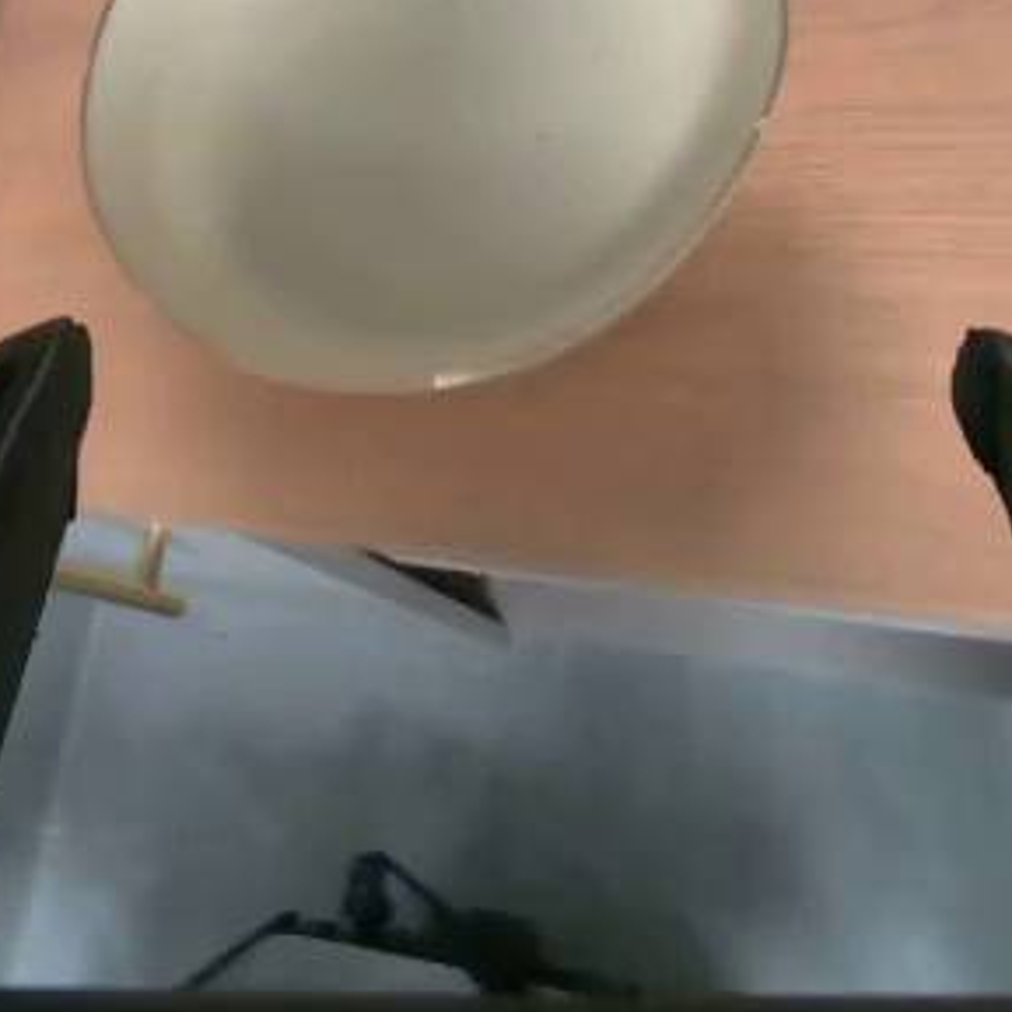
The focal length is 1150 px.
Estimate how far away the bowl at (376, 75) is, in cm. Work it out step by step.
Actual span ≈ 16.3 cm
Opposite edges: (89, 75), (779, 75)
Span in the image = 779 - 89 = 690 px
Depth = focal length * actual span / span in the image = 1150 * 16.3 / 690 = 27.2 cm
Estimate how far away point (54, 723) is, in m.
1.067
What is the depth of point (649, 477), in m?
0.233
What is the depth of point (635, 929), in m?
0.914
